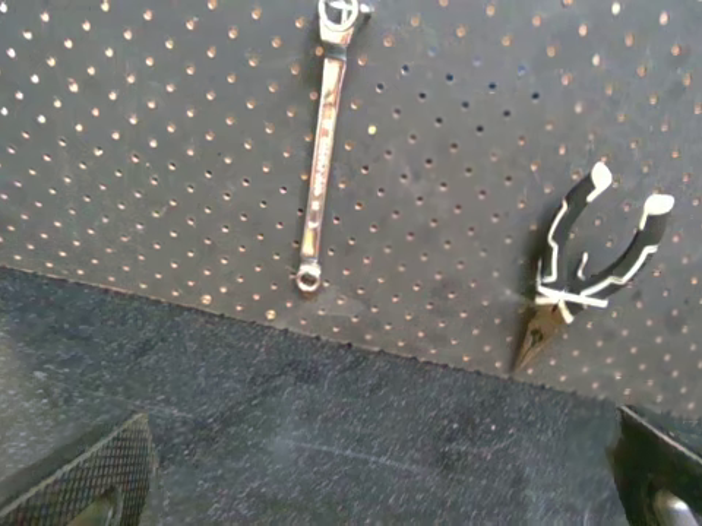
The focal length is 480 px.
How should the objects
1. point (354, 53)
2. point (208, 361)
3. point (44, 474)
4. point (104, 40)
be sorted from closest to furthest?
point (44, 474), point (354, 53), point (104, 40), point (208, 361)

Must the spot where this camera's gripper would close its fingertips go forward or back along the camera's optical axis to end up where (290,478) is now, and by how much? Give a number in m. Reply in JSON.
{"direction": "forward", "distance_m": 0.185}

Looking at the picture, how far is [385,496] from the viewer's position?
0.281 metres

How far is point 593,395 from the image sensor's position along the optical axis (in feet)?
1.206

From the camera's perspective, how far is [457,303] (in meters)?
0.347

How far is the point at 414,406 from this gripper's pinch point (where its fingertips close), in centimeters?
25.5

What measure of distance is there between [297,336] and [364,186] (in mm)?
137

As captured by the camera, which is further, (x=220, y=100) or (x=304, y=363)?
(x=304, y=363)

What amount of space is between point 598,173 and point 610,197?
0.134ft

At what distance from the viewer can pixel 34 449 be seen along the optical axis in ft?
0.905

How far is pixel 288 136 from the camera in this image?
0.308 metres

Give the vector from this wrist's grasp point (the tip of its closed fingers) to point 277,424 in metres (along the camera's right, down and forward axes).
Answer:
(-0.052, 0.070, 0.215)

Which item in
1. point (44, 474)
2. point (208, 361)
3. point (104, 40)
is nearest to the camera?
point (44, 474)

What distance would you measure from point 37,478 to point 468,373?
1.103ft

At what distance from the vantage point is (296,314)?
375 mm

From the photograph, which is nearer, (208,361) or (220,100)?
(220,100)

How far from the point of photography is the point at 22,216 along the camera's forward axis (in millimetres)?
372

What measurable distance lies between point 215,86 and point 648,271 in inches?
12.17

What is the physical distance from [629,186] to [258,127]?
0.780 feet

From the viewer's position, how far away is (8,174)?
356mm

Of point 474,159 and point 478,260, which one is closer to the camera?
point 474,159

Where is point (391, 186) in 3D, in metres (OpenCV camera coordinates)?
(0.027, -0.051, 0.313)

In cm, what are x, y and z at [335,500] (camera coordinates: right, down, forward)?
(-0.9, 13.8, 27.4)

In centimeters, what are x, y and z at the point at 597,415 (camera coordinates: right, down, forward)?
(19.0, 11.8, 35.5)

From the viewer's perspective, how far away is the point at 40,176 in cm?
35.2

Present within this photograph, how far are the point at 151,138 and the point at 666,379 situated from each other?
413mm

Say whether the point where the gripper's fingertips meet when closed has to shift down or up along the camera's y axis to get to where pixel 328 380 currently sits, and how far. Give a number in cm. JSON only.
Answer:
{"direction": "down", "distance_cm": 5.0}
